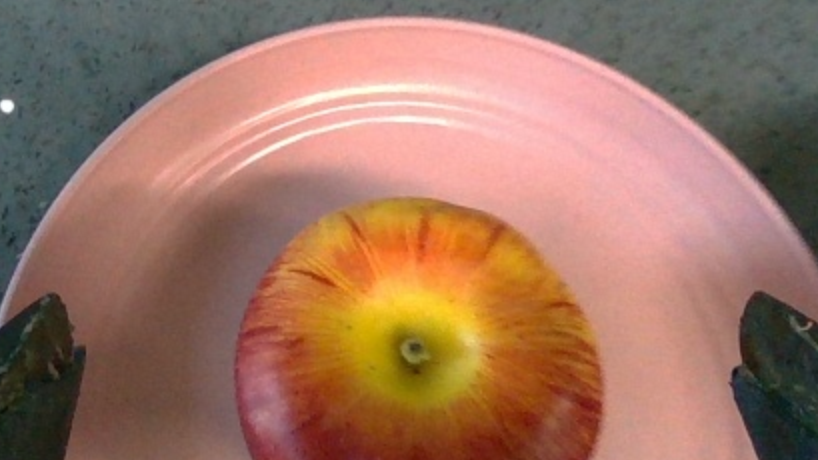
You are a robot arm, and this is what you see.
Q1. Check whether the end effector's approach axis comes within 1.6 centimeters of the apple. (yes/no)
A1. No.

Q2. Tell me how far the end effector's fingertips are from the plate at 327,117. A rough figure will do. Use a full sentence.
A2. The plate at 327,117 is located 13 centimeters from the end effector's fingertips.

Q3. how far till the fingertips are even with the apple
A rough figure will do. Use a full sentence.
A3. Ignoring sideways offset, the apple is ahead of the fingertips along the gripper's pointing direction by 2 centimeters.

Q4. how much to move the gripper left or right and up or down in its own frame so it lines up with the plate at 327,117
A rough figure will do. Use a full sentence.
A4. The sideways and vertical offset from the gripper's axis to the plate at 327,117 is 1 centimeter to the left and 4 centimeters down.

